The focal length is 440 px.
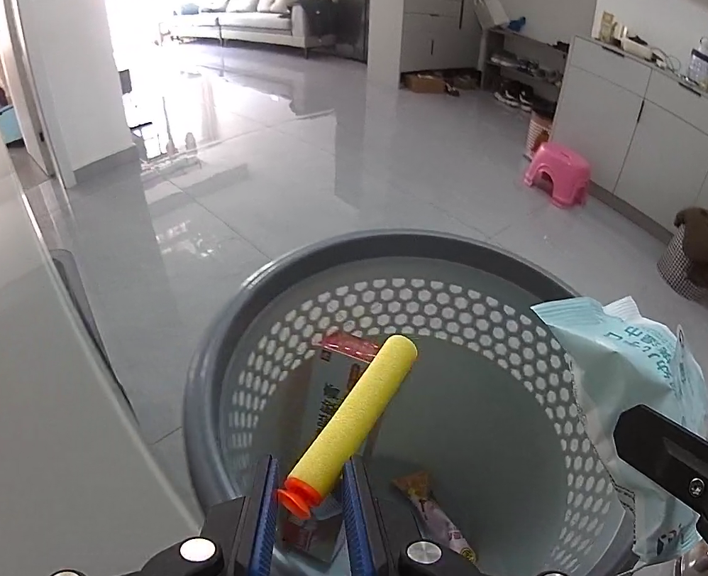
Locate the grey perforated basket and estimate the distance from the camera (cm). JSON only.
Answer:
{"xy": [240, 339], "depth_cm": 23.4}

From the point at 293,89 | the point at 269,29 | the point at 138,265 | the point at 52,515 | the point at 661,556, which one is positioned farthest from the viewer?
the point at 269,29

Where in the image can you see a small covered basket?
[704,253]

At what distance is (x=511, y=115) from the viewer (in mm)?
3046

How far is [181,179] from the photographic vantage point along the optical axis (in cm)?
192.6

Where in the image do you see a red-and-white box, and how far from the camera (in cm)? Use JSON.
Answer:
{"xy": [311, 410], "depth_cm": 30.5}

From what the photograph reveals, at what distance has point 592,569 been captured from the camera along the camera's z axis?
0.147 m

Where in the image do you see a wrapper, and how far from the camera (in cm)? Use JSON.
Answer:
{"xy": [435, 513], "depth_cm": 36.3}

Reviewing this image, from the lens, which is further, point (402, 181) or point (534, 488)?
point (402, 181)

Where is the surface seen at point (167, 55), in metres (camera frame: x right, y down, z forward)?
(-2.234, -3.079, 4.630)

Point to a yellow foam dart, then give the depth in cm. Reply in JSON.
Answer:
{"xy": [360, 417], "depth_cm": 12.8}

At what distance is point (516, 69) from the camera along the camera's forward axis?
323.6 centimetres

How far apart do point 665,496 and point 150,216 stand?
186.6 centimetres

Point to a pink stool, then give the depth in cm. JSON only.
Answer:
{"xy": [559, 172], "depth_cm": 191.4}

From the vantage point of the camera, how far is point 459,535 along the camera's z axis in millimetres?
344

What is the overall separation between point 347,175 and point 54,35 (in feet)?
5.281

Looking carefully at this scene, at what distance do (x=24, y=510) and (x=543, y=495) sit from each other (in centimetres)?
32.2

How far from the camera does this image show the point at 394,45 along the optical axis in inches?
120.63

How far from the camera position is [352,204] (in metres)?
1.784

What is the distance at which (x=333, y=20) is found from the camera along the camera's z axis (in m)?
3.863

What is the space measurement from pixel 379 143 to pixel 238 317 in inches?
88.55

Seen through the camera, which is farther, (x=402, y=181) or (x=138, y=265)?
(x=402, y=181)

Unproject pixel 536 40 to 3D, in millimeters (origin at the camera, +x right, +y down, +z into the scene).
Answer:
(1590, -2172, 3078)
